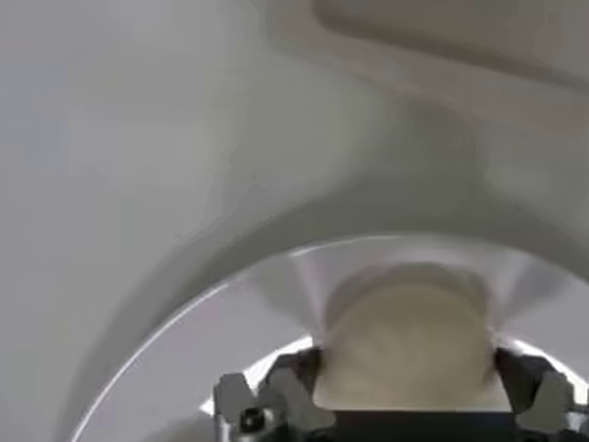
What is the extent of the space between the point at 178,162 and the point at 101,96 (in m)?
0.045

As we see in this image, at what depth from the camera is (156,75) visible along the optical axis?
0.833 feet

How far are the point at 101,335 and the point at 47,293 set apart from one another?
30mm

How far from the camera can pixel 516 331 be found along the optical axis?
0.233 meters

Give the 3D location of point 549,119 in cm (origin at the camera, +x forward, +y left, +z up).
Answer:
(24.1, -12.3, 5.0)

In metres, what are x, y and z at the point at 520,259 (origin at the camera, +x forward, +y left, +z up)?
(0.219, -0.099, -0.017)

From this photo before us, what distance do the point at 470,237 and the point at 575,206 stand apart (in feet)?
0.181

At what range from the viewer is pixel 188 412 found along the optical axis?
0.243 m

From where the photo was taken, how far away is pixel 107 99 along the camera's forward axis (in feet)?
0.839

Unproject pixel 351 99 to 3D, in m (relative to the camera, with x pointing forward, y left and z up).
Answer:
(0.248, -0.027, 0.056)

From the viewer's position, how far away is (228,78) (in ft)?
0.826

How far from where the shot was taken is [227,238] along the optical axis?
0.253m

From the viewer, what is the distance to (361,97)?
247 millimetres

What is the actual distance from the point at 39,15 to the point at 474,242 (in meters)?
0.216

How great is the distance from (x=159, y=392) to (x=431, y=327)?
0.121 metres

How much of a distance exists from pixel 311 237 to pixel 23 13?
16.0 centimetres

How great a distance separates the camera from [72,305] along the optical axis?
0.257m

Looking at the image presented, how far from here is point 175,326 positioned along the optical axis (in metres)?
0.230
